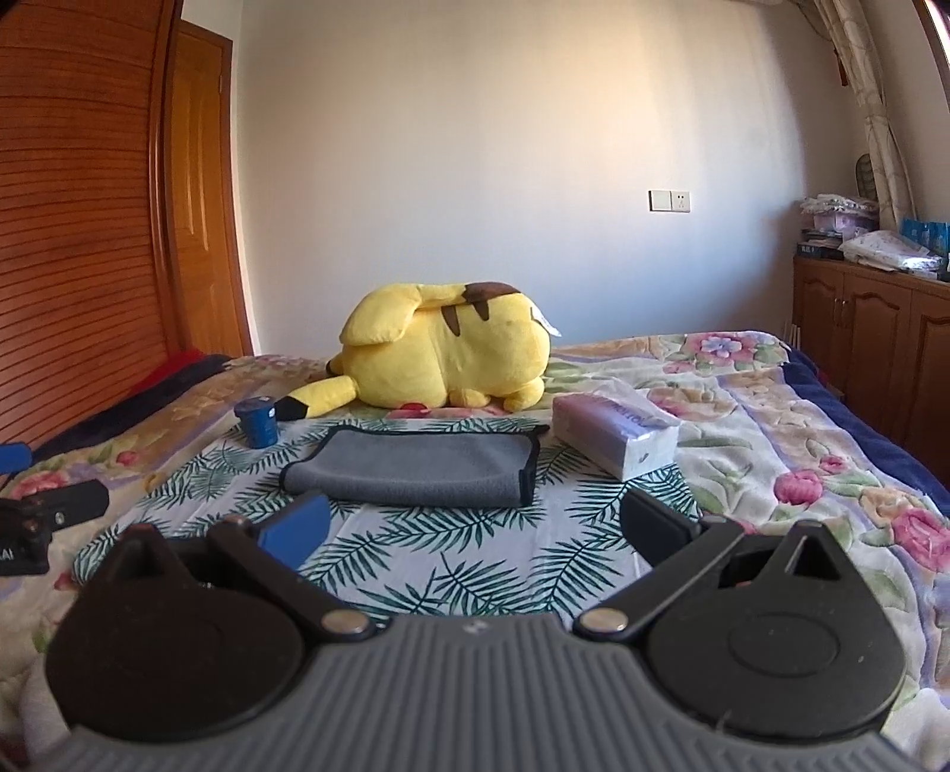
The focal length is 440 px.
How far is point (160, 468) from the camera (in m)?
0.559
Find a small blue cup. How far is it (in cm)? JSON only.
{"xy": [255, 414], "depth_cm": 58.9}
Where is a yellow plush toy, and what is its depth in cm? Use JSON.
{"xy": [427, 344], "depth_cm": 75.8}
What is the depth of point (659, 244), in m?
1.556
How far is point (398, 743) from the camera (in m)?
0.035
